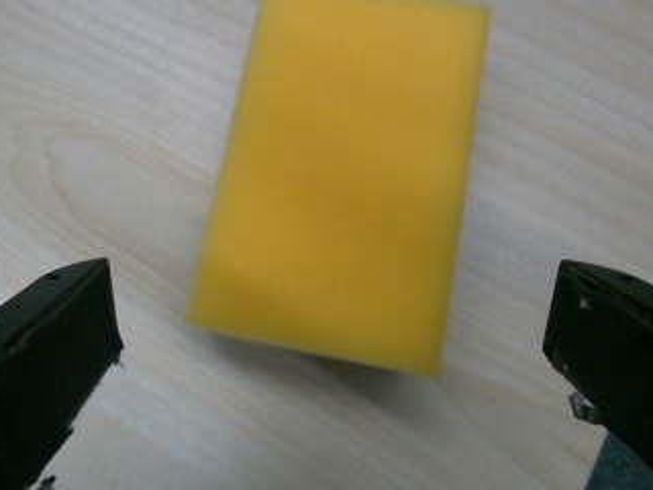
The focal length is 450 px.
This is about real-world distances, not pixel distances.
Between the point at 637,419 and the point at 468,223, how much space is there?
9.6 cm

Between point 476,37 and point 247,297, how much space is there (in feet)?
0.336

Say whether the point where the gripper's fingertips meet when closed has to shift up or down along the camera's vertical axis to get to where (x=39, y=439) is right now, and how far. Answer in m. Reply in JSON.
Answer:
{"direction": "down", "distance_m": 0.022}

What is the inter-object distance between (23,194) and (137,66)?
0.205 ft

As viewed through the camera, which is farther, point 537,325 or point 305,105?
point 537,325

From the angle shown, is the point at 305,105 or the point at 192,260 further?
the point at 192,260

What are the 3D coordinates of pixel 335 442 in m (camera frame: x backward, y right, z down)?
(-0.144, 0.003, 0.064)

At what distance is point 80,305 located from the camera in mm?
71

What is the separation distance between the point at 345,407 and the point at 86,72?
5.99 inches

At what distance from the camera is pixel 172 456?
138 millimetres

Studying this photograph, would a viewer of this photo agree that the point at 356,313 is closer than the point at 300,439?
Yes

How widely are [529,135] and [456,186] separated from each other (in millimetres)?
60

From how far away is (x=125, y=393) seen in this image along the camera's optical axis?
0.140m

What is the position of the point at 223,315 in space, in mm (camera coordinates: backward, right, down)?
(-116, -27, 19)

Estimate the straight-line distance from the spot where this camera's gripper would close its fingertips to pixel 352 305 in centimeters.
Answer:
1.3

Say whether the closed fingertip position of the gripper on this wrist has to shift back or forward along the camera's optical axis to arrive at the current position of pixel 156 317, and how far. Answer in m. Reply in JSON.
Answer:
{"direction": "forward", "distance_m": 0.032}

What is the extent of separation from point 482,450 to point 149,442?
0.353ft

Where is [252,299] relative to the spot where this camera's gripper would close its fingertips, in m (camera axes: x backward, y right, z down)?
(-0.004, -0.020, 0.008)

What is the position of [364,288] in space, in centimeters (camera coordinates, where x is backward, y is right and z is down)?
(-11.9, 1.0, 1.2)

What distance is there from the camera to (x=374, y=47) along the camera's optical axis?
0.132 metres

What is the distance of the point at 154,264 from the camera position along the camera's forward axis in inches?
5.83

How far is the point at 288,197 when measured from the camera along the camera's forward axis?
0.122 meters

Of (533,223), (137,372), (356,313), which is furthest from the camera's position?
(533,223)

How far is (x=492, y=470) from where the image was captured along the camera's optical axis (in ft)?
0.482

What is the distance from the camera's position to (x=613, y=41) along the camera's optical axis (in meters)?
0.178

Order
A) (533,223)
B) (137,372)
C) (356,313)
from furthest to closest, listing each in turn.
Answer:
(533,223) > (137,372) > (356,313)

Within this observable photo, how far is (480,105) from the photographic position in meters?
0.169
